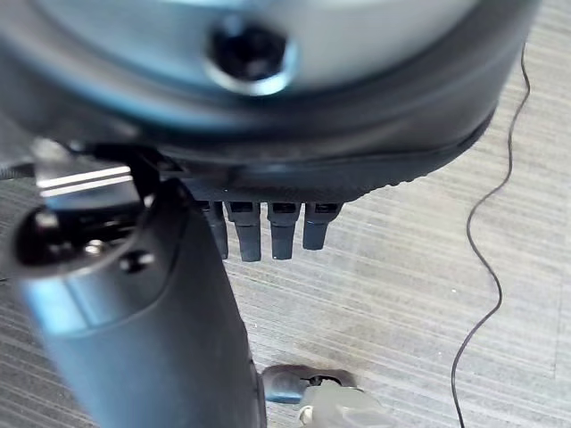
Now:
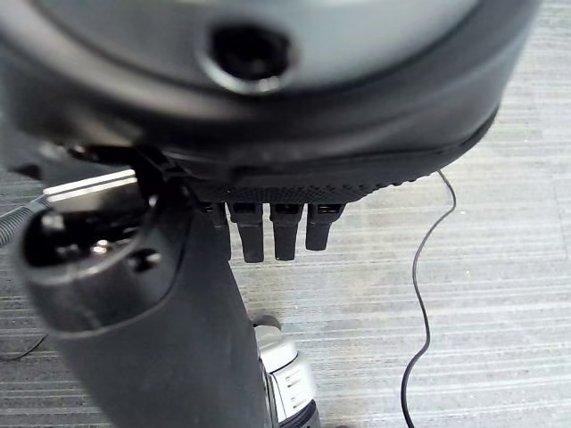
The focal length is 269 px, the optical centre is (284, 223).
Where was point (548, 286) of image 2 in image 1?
[521, 398]
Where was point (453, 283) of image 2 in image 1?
[420, 359]
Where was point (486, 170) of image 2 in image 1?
[492, 257]
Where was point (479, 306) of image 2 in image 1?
[441, 393]
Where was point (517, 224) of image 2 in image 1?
[508, 322]
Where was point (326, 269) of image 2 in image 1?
[298, 299]
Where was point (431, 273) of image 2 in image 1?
[401, 340]
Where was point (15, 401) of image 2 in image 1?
out of view
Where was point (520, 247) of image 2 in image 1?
[504, 347]
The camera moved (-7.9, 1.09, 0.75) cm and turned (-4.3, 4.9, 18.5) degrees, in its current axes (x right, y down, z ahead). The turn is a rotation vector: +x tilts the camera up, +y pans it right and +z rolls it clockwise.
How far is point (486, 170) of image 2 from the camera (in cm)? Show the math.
Match in image 1: (492, 257)
Lens distortion: small
With the camera's turn undone = (492, 257) rotated by (4.3, -4.9, -18.5) degrees = (455, 175)
Disparity in x = 455 - 486 = -31 px
Pixels from centre = 455 - 284 = 171 px
Depth = (focal length × move right - pixels from centre × move ahead) / disparity = (269 × (-7.9) - 171 × 0.75) / (-31) = (-2125.1 - 128.25) / (-31) = -2253.35 / (-31) = 72.7 cm
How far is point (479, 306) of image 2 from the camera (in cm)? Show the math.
Match in image 1: (441, 393)
Lens distortion: small
With the camera's turn undone = (441, 393) rotated by (4.3, -4.9, -18.5) degrees = (445, 310)
Disparity in x = 445 - 479 = -34 px
Pixels from centre = 445 - 284 = 161 px
Depth = (focal length × move right - pixels from centre × move ahead) / disparity = (269 × (-7.9) - 161 × 0.75) / (-34) = (-2125.1 - 120.75) / (-34) = -2245.85 / (-34) = 66.1 cm
